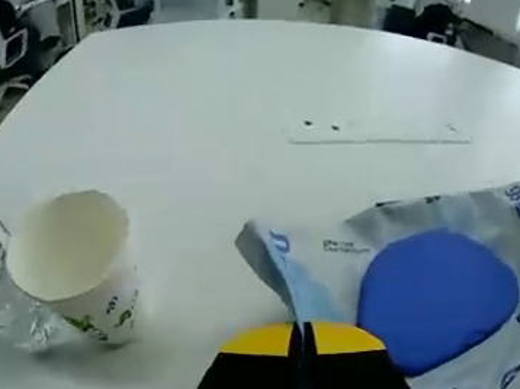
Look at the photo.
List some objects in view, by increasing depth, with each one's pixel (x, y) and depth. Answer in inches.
white paper cup: [70, 253], 4.8 in
blue oval object: [430, 298], 5.5 in

